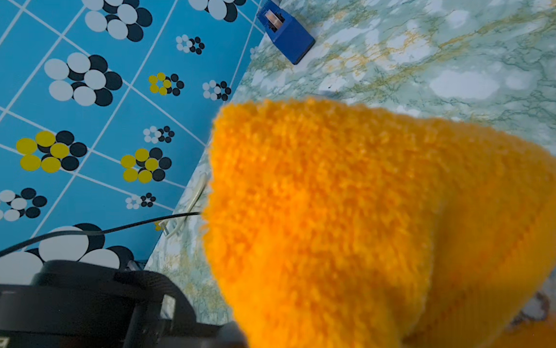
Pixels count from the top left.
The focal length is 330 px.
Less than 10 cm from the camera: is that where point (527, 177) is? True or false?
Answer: true
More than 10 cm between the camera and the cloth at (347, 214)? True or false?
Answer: false
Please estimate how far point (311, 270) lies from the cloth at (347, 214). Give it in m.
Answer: 0.011
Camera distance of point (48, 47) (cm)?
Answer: 65.7
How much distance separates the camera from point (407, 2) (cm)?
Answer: 48.6
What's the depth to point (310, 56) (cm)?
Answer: 61.3
